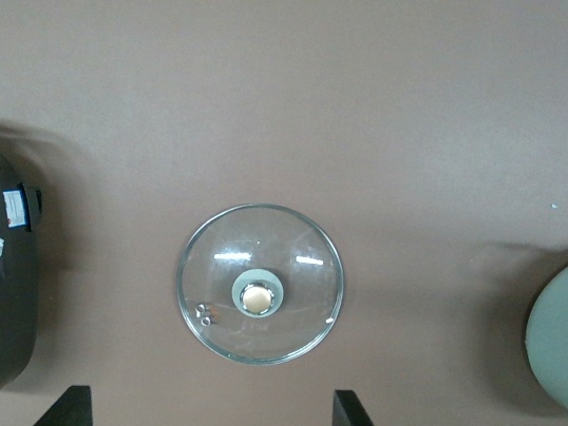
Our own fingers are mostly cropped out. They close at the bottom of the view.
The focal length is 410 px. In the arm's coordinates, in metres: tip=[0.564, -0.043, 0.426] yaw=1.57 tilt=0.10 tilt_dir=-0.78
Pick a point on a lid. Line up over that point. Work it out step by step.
Lid: pixel (260, 274)
Spot straight below the gripper: (252, 253)
Gap right in the picture ≈ 0.012 m
Gap up in the picture ≈ -0.026 m
Picture right, in the arm's axes = (cos(yaw), sin(yaw)) = (cos(1.57), sin(1.57)) = (0.001, 1.000)
Picture up, in the arm's axes = (-sin(yaw), cos(yaw)) = (-1.000, 0.001)
Move = gap right × picture right + gap up × picture up = 0.012 × (0.001, 1.000) + (-0.026) × (-1.000, 0.001) = (0.026, 0.012) m
Goal = tip + move = (0.564, -0.043) + (0.026, 0.012) = (0.590, -0.031) m
Length of the move = √(0.026² + 0.012²) = 0.029 m
Lined up before the move (within 0.02 m)? 0.029 ≥ 0.02, so no
